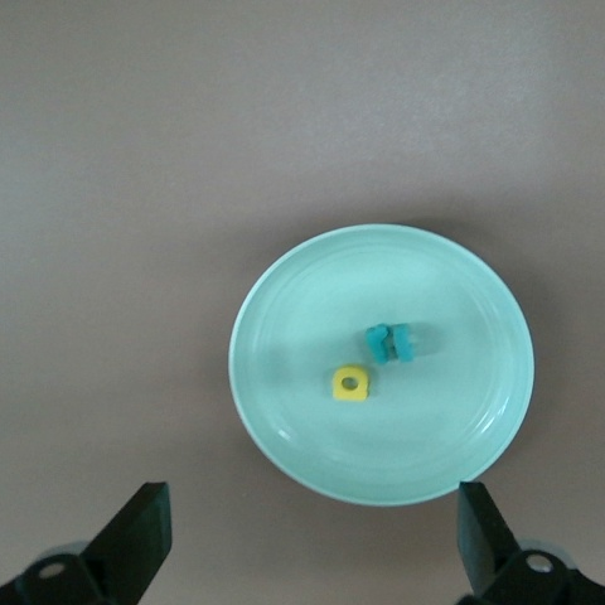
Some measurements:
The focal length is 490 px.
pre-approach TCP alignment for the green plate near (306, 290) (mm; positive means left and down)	[+17, -59]
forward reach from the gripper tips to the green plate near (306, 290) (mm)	168
